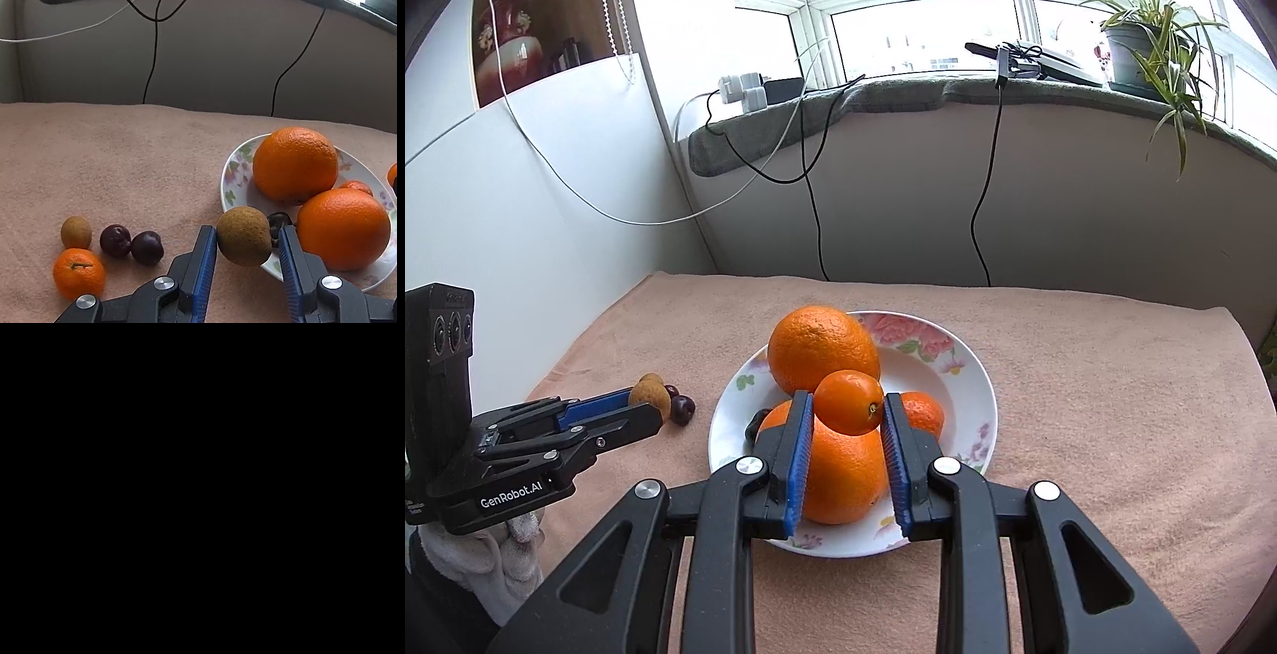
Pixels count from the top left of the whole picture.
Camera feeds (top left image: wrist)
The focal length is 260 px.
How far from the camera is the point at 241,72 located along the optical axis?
441mm

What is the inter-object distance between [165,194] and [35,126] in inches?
7.35

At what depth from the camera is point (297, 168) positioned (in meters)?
0.184

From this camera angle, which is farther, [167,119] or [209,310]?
[167,119]

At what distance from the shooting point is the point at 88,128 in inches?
10.98

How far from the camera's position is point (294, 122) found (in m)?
0.355

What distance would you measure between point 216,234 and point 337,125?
0.340 m

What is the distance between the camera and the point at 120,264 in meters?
0.176

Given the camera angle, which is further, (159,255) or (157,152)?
(157,152)

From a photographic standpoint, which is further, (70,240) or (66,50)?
(66,50)

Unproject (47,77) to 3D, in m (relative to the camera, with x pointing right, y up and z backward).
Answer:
(-0.291, 0.153, -0.418)

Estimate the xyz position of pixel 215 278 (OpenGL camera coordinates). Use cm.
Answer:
(1.0, -8.4, -17.6)

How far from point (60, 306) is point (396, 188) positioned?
9.52 inches

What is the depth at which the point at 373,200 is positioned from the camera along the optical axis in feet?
0.525

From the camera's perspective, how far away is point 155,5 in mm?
356

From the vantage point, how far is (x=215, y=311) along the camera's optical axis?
6.19 inches

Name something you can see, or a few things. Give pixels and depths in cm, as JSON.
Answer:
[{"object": "peach towel", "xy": [38, 159], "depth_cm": 23.4}, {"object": "brown kiwi", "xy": [245, 236], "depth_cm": 11.1}]

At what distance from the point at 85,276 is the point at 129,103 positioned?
371mm
